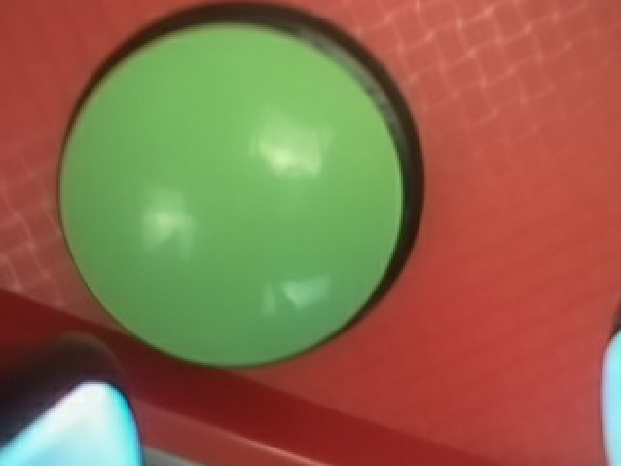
Prompt: From this photo, how wide is the green button seen at (236,194) in centimetres? Tell me briefly.
Response: Somewhere near 6.9 centimetres.

